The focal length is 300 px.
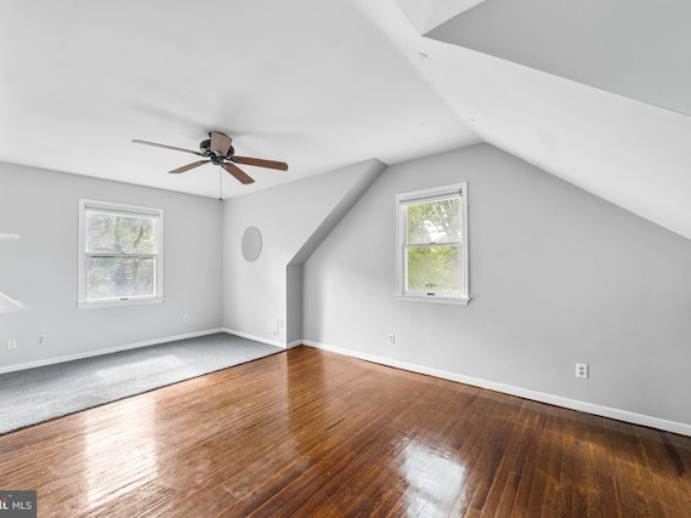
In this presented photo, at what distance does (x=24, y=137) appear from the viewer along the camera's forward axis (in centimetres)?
280

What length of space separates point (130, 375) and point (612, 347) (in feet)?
15.8

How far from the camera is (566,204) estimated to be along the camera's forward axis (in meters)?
2.74

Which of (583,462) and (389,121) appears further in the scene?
(389,121)

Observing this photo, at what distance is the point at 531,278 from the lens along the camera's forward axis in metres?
2.91

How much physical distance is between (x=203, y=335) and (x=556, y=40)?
18.6 ft

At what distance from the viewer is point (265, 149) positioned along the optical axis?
128 inches

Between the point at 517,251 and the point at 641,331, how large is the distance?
1092mm

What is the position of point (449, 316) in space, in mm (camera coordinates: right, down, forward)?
(1166, 640, 3369)

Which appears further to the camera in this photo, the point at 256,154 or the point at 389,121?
the point at 256,154

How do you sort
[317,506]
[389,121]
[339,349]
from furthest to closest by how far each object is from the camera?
[339,349] → [389,121] → [317,506]

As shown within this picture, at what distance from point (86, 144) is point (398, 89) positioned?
314 centimetres

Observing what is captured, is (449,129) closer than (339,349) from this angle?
Yes

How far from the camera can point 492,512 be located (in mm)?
1608

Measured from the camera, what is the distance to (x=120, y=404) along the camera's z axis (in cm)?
274

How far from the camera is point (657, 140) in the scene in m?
1.17

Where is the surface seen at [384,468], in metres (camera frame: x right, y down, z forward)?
(0.25, 1.35, 1.93)

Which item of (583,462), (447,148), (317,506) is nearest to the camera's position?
(317,506)

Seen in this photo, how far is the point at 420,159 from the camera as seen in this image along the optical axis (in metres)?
3.59

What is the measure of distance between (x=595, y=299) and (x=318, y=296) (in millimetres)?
3203

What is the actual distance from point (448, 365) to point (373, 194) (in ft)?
7.49

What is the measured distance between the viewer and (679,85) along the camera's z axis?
89 cm

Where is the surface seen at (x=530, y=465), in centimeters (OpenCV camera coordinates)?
(120, 135, 197)
